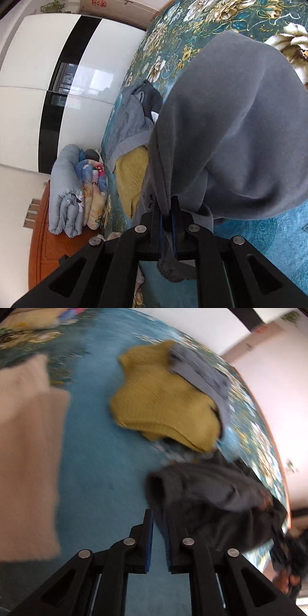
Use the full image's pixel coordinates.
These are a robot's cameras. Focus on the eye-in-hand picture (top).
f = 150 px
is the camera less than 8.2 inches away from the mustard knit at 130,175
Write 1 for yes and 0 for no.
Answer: 0
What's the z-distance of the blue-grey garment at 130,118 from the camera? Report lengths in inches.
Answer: Around 15.7 inches
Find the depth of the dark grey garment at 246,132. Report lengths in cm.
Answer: Around 11.3 centimeters
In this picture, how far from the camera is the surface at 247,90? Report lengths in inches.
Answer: Around 3.7 inches
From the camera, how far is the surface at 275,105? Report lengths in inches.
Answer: Around 3.6 inches
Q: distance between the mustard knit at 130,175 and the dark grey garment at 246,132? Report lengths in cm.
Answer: Around 30.9 centimeters
